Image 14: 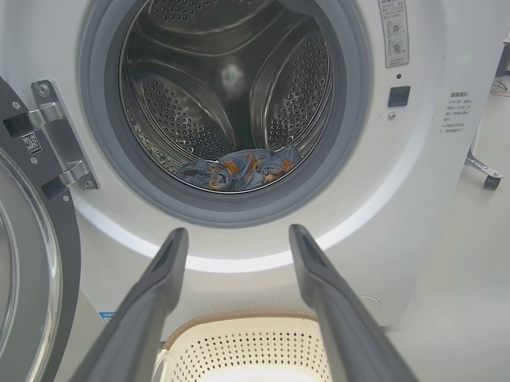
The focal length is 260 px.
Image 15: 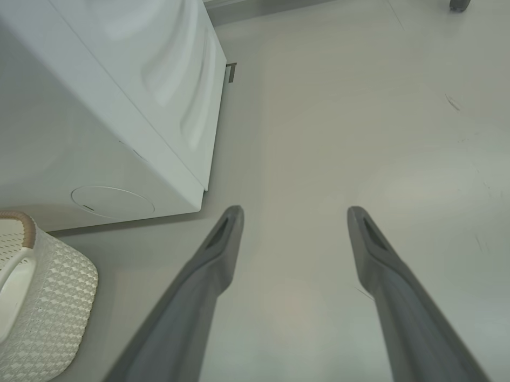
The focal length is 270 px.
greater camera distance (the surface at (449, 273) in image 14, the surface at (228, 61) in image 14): The surface at (449, 273) in image 14.
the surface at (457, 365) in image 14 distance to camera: 0.552 m.
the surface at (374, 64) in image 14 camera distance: 0.294 m.
